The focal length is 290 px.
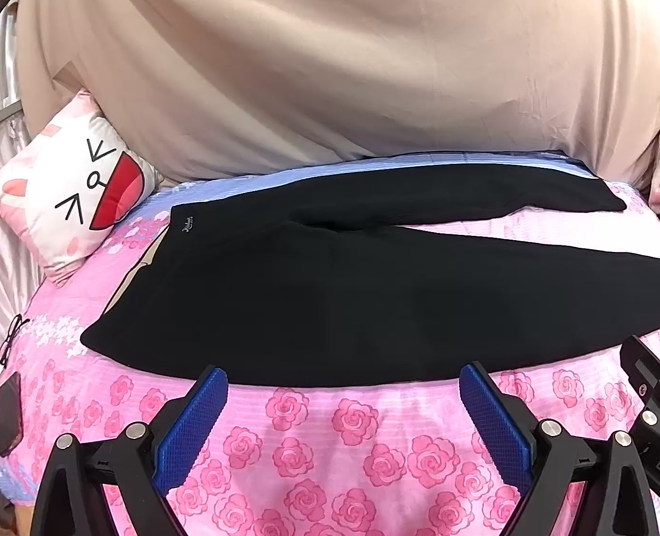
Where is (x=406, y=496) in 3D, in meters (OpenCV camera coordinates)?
(0.048, 0.149, 0.142)

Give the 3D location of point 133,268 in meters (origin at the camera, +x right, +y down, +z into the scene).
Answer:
(-0.330, -0.004, 0.408)

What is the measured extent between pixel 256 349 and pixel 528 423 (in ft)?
0.766

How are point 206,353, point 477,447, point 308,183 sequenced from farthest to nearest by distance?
1. point 308,183
2. point 206,353
3. point 477,447

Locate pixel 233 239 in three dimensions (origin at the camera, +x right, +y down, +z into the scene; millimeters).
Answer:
(-136, -40, 395)

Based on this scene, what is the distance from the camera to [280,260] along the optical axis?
345 mm

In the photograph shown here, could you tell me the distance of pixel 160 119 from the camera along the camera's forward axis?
0.466 m

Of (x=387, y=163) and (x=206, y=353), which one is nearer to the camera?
(x=206, y=353)

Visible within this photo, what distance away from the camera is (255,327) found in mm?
277

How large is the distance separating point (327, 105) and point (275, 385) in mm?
425

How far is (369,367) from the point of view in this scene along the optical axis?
22.9 cm

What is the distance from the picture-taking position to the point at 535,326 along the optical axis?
22.5 centimetres

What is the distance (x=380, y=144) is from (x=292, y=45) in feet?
0.798

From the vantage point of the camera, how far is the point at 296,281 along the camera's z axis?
1.038 ft

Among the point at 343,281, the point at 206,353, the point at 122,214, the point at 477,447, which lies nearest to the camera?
the point at 477,447

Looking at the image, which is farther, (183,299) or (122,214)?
(122,214)

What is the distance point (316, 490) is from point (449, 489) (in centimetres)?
9.0

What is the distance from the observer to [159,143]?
1.697 ft

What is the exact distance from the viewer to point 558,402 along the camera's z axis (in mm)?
169

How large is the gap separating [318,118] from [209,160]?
252 mm

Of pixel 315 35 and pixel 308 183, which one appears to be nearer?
pixel 315 35

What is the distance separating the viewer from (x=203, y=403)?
0.088m

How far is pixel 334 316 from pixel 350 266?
7.1 cm
